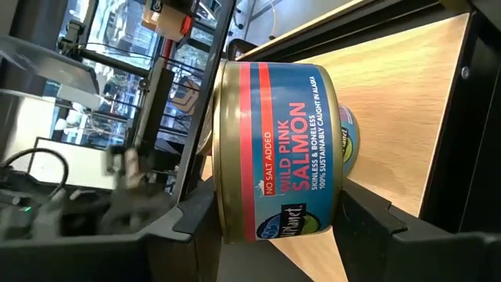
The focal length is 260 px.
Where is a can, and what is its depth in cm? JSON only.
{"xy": [277, 146], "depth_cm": 8.2}
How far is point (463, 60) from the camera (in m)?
0.149
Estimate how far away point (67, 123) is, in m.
2.787
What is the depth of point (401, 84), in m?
0.175
